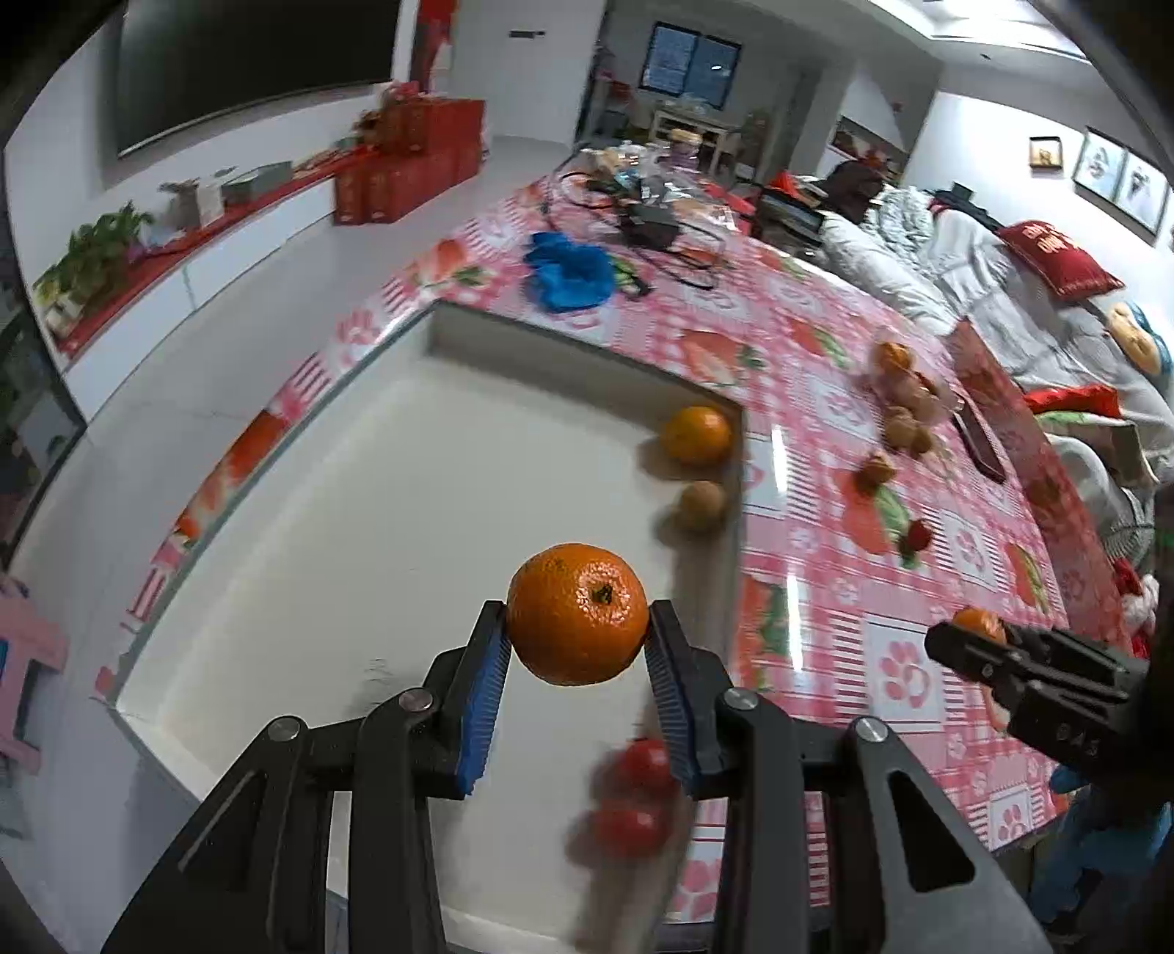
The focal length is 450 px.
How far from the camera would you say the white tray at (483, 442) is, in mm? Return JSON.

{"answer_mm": 237}

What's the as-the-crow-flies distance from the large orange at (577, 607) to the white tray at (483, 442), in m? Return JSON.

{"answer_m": 0.155}

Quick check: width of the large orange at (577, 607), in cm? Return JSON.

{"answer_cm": 3.5}

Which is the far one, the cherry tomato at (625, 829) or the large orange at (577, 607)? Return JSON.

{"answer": "cherry tomato"}

